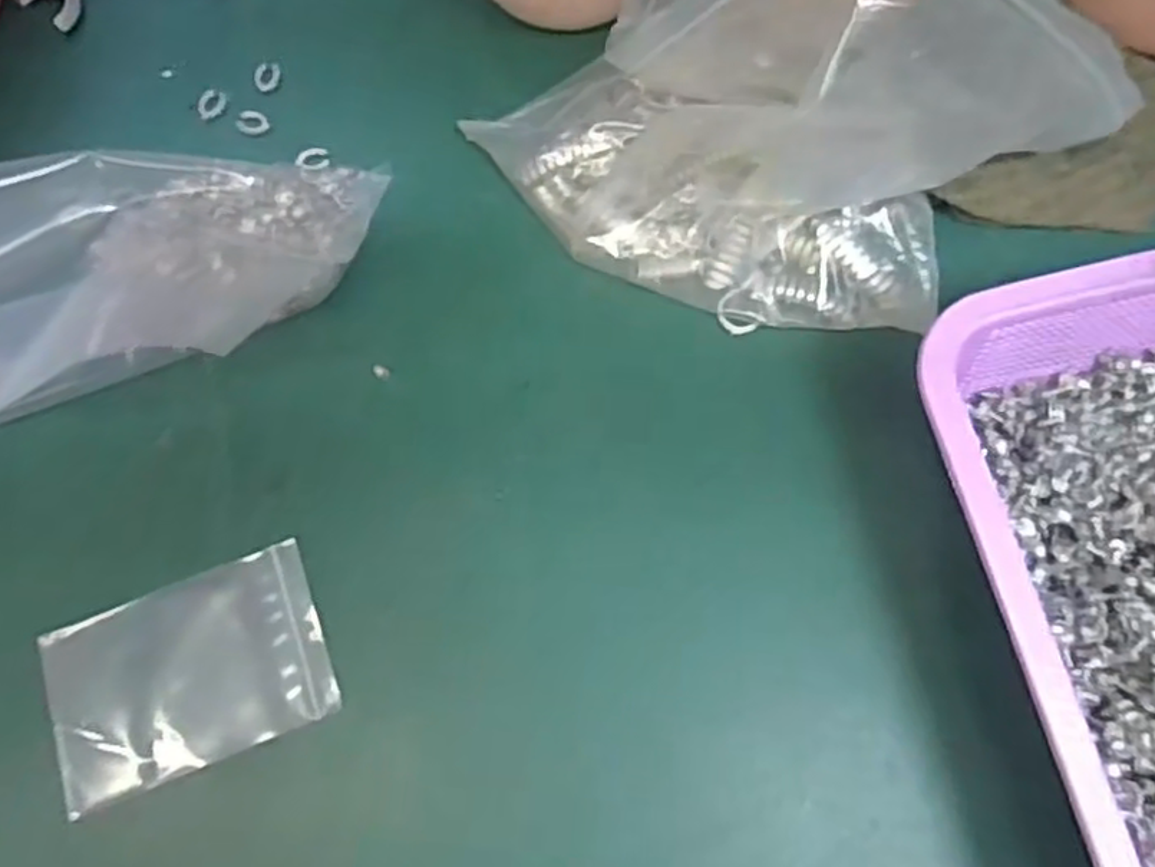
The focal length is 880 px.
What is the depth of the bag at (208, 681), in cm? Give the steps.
Endpoints: (51, 732), (320, 625)
Actual size: about 13.0 cm
Size in the image = sqrt((320 - 51)^2 + (732 - 625)^2) = 289 px
Distance = focal length * actual size / size in the image = 880 * 13.0 / 289 = 39.6 cm
